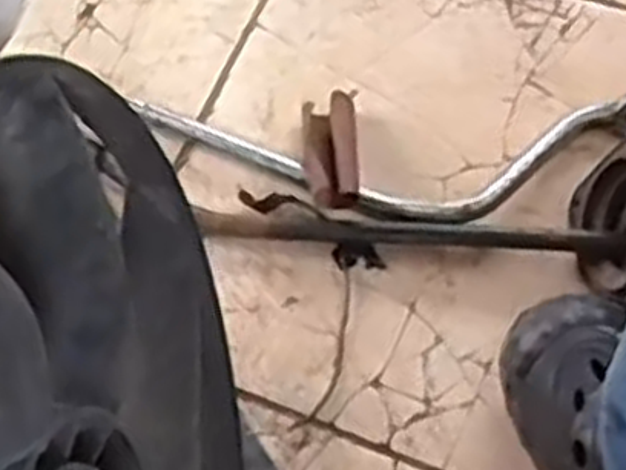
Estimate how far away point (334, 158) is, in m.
0.838
